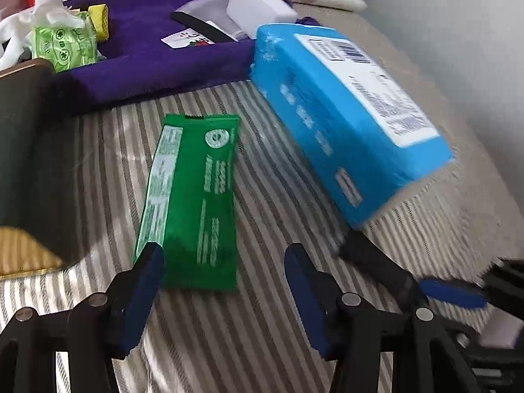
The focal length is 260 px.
the green packet at (189, 217), width
No need to be exact.
Answer: 51 mm
how far away is the green packet at (189, 217) from the camera in this shot
No need to be exact.
Answer: 143 mm
